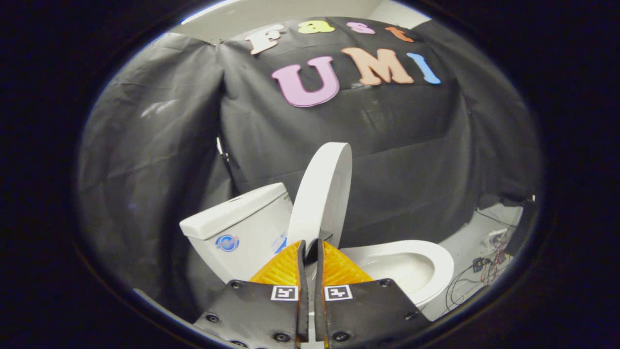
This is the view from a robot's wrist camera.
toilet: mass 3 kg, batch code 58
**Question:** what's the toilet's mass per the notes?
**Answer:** The toilet's mass is listed as 3 kg.

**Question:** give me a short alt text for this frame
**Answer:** Gripper in front of a white toilet

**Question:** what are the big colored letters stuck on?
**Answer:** On the black cloth backdrop

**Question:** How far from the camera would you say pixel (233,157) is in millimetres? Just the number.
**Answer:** 639

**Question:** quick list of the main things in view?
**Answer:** Toilet, gripper fingers, black cloth, colorful letters, cables

